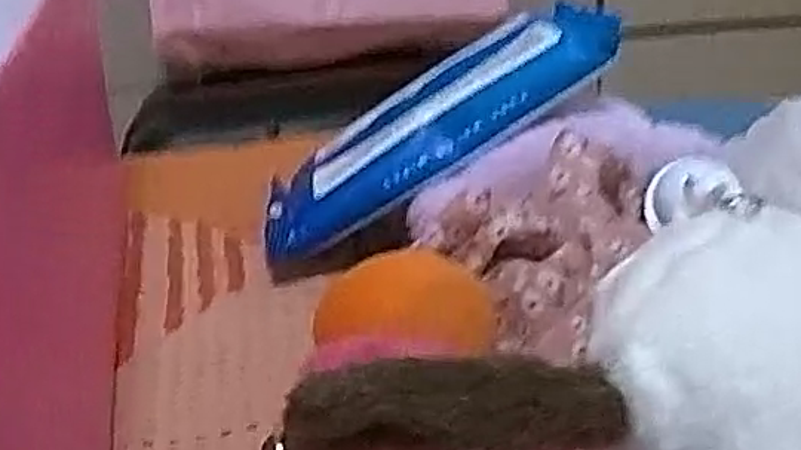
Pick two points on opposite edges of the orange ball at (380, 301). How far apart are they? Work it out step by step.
Real size ≈ 4.4 cm
Edges: (317, 303), (492, 299)
Apparent size = √((492 − 317)² + (303 − 299)²) = 175 px
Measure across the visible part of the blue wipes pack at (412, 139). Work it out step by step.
Real size ≈ 13.0 cm
Edges: (266, 235), (609, 12)
Apparent size = √((609 − 266)² + (235 − 12)²) = 409 px
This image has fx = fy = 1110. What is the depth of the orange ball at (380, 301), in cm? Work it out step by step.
Distance from the camera = focal length × real size ÷ apparent size = 1110 × 4.4 ÷ 175 = 27.9 cm
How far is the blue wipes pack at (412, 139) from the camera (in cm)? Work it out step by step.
Distance from the camera = focal length × real size ÷ apparent size = 1110 × 13.0 ÷ 409 = 35.3 cm
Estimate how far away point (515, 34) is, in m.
0.358
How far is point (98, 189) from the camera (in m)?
0.311
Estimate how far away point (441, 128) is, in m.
0.334
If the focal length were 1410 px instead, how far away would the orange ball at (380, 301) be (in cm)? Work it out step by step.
Distance from the camera = focal length × real size ÷ apparent size = 1410 × 4.4 ÷ 175 = 35.5 cm
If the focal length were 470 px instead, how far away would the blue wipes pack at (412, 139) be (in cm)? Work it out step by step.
Distance from the camera = focal length × real size ÷ apparent size = 470 × 13.0 ÷ 409 = 14.9 cm
